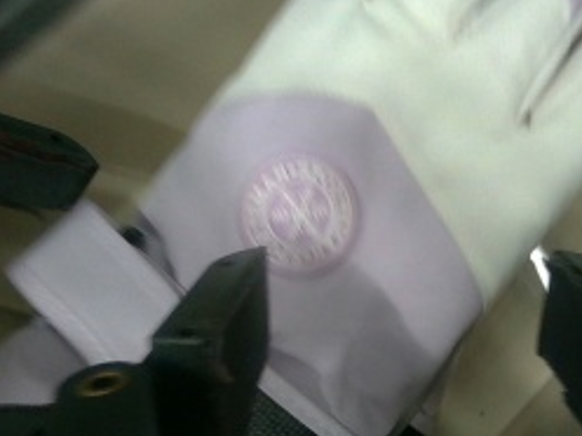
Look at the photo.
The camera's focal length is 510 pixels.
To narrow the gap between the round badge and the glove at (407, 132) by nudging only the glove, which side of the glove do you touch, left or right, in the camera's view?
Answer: Right
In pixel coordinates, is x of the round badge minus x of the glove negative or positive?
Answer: Negative
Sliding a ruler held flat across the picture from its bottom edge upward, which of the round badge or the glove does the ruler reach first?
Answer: The round badge
